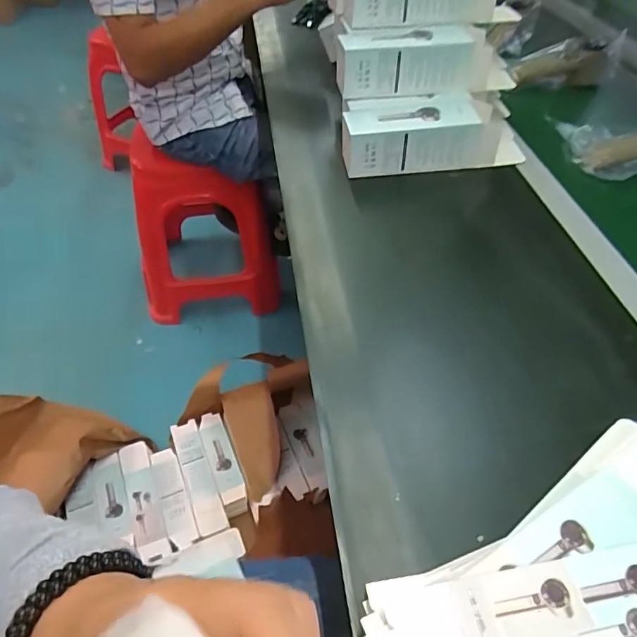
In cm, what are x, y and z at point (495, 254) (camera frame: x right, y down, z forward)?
(18.6, -6.8, 50.4)

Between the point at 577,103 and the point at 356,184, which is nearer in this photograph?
the point at 356,184

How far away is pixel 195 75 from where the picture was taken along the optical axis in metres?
1.01

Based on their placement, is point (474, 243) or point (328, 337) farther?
point (474, 243)

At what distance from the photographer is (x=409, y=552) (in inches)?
12.68

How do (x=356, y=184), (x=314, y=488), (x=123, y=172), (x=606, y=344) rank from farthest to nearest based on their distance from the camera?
(x=123, y=172) > (x=314, y=488) > (x=356, y=184) > (x=606, y=344)

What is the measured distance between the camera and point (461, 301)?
0.48 m

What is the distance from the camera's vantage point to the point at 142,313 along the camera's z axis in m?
1.91

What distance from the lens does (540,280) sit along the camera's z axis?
18.57 inches

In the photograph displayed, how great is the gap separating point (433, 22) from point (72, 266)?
162.3cm

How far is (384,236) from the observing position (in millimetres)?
546

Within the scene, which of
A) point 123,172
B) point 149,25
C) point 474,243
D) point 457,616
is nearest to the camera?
point 457,616

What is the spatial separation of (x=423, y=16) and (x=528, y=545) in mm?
626

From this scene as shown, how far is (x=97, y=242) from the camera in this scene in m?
1.77

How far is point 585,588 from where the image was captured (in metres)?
0.27

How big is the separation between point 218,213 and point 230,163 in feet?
1.17

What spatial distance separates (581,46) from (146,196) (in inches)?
38.38

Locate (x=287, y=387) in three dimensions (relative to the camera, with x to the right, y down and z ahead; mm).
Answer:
(-74, 164, 1131)

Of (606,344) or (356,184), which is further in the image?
(356,184)

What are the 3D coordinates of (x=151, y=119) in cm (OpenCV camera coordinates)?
(-36.3, -43.3, 104.4)

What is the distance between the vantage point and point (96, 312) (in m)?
1.89

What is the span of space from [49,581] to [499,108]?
0.74m
